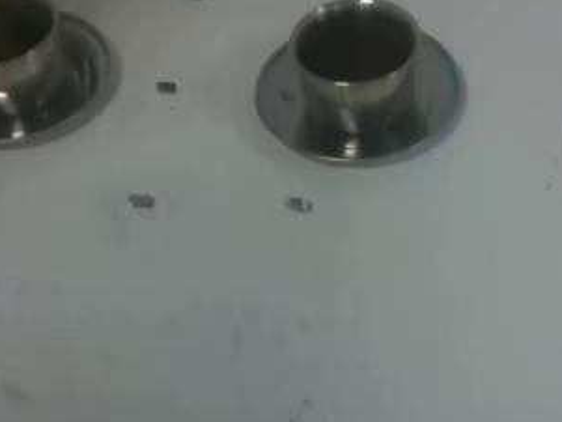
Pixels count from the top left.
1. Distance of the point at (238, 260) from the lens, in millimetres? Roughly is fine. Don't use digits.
four hundred seventy-one millimetres
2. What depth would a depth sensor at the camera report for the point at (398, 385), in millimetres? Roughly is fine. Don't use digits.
four hundred twenty-two millimetres
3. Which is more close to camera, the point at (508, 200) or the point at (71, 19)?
the point at (508, 200)
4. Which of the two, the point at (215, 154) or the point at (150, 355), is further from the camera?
the point at (215, 154)
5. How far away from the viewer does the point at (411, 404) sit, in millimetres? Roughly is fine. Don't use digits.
four hundred sixteen millimetres
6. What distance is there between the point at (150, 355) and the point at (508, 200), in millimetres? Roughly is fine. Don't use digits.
one hundred sixty-five millimetres
